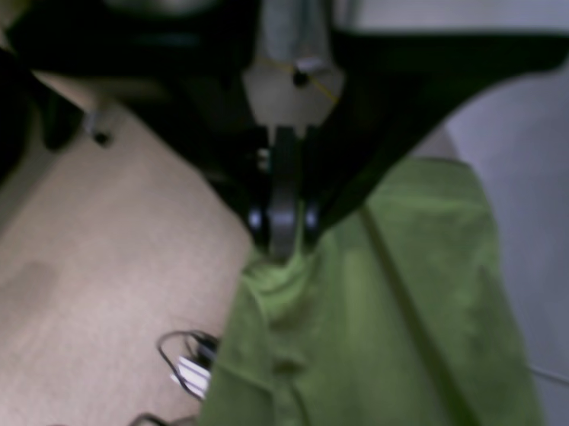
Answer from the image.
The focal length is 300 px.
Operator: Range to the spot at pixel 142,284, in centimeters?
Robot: 113.2
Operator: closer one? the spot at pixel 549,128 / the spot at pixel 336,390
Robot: spot at pixel 336,390
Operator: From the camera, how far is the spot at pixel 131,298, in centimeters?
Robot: 111.9
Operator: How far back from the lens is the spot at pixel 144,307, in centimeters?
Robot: 108.6
